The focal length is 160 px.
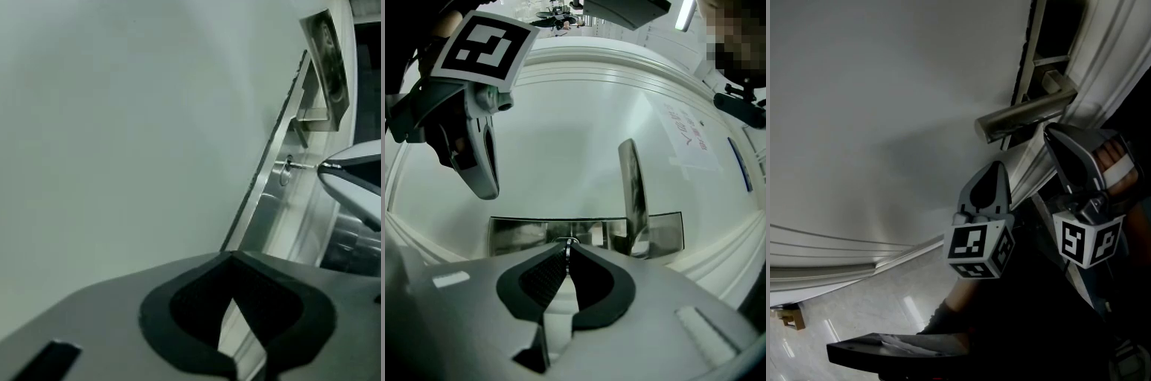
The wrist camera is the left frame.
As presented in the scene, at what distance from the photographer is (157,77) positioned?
8.3 centimetres

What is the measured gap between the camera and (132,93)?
80 mm

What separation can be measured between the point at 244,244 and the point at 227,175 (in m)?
0.069

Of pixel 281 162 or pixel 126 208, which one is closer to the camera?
pixel 126 208

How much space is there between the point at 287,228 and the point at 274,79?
7.19 inches

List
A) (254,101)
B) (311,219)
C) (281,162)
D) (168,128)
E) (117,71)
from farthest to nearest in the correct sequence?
(311,219) → (281,162) → (254,101) → (168,128) → (117,71)

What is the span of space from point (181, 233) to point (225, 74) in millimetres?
125

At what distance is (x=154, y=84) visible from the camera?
0.084 metres

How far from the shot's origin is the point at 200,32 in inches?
3.33

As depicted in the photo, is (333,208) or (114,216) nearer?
(114,216)

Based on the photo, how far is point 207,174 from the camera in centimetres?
11.9

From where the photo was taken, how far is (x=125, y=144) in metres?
0.086

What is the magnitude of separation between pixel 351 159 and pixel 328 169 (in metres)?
0.024

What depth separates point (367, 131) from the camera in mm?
330

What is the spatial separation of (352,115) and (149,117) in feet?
1.335

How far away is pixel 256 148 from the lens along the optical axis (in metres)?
0.142

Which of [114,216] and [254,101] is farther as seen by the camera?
[254,101]

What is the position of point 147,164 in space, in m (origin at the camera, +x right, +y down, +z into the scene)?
(-0.025, -0.015, 0.095)

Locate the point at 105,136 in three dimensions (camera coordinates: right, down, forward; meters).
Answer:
(-0.045, -0.027, 0.080)

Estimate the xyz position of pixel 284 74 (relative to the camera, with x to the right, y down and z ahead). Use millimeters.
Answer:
(105, -140, 142)

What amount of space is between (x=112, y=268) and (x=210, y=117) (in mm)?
119

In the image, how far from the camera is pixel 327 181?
110 millimetres

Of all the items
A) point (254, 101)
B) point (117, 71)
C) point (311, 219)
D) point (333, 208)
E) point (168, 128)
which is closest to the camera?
point (117, 71)
